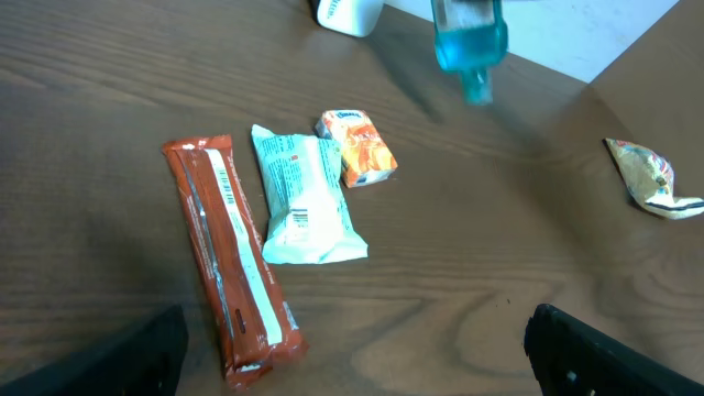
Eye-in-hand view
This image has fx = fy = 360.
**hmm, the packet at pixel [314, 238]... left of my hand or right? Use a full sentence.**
The side of the gripper that the packet at pixel [314, 238] is on is the left.

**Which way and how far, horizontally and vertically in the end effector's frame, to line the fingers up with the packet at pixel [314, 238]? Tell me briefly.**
It's 27mm to the left and 62mm down.

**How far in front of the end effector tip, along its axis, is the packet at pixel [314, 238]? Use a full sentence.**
In the gripper's forward direction, the gap from the tips to the packet at pixel [314, 238] measures 141mm.

